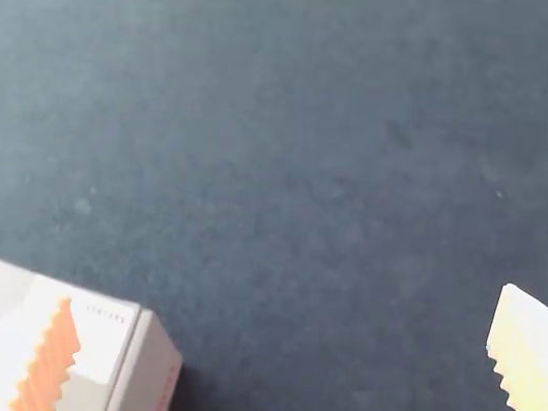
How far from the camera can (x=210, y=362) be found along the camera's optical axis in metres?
0.374

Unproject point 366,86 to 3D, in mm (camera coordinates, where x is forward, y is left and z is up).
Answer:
(504, -83, 108)

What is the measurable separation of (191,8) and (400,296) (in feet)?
1.243

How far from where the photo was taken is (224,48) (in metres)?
0.539

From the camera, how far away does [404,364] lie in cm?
36.5

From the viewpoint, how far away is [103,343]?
0.950 feet

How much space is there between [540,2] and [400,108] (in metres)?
0.285

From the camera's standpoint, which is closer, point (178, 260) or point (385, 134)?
point (178, 260)

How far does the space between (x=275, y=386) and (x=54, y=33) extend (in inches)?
17.91

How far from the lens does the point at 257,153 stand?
1.531 ft

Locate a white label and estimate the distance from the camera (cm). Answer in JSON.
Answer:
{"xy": [108, 320], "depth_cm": 29.6}

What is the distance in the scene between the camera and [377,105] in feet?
1.609

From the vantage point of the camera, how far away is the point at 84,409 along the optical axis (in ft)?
0.884

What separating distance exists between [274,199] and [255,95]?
0.368 ft

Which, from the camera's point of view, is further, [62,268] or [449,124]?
[449,124]

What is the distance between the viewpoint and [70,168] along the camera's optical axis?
1.538 feet

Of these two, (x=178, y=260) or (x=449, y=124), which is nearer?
(x=178, y=260)

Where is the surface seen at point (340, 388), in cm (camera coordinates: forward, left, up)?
(35.9, -4.4, -12.1)
